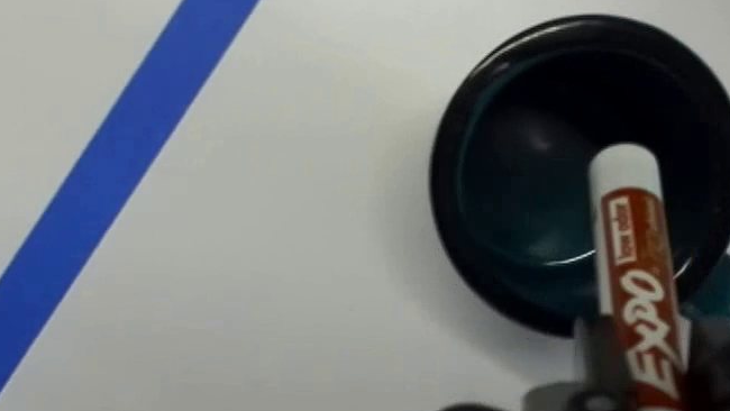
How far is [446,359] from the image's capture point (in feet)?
1.161

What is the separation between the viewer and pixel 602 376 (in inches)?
5.18

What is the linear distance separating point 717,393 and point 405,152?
224mm

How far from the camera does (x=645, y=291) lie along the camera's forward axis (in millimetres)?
176

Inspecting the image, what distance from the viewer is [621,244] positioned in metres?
0.187

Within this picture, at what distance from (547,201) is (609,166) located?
0.356 ft

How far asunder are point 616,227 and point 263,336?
0.657 feet

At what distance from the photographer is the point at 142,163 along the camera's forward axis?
35.2 centimetres

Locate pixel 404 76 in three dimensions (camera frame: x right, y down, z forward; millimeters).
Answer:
(17, -52, 346)

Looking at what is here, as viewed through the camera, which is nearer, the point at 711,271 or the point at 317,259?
the point at 711,271

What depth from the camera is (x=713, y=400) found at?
0.451 ft

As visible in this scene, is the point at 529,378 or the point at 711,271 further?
the point at 529,378

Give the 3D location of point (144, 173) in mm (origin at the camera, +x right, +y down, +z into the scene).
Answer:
(-87, -12, 353)

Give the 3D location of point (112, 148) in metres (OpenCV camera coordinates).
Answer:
(-0.098, -0.022, 0.352)

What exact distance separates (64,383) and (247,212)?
10.4 cm

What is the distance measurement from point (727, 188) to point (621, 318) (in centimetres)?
10.5

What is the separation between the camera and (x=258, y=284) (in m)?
0.354

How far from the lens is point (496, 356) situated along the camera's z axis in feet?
1.159

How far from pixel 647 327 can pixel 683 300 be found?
0.346ft

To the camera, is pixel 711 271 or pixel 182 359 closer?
pixel 711 271

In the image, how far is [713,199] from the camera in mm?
256
